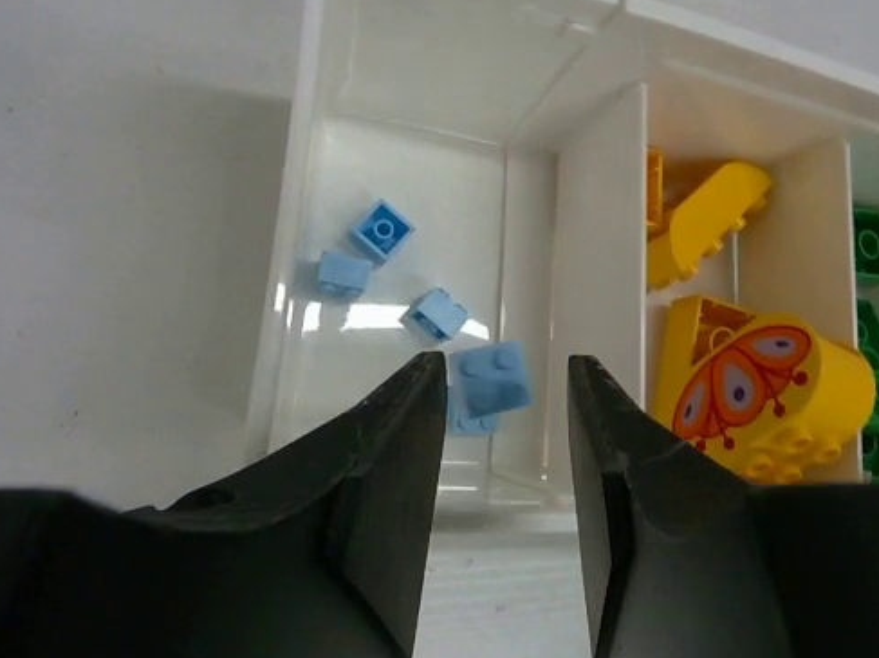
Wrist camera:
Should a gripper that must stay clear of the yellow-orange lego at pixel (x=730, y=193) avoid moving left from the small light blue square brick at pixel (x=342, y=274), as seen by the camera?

No

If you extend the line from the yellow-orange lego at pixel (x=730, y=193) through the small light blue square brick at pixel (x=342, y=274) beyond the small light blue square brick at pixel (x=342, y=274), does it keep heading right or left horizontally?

Left

